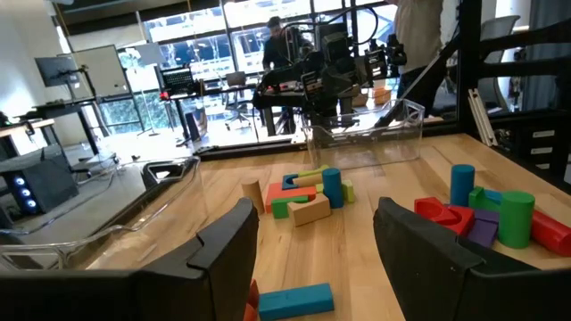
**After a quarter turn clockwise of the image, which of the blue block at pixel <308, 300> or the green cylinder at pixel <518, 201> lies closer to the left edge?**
The blue block

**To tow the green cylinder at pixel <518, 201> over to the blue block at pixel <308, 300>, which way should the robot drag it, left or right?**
Left

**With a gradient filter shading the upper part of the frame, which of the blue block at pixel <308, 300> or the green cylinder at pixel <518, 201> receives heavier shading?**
The green cylinder

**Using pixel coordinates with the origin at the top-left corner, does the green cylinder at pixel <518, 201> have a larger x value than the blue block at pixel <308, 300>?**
Yes

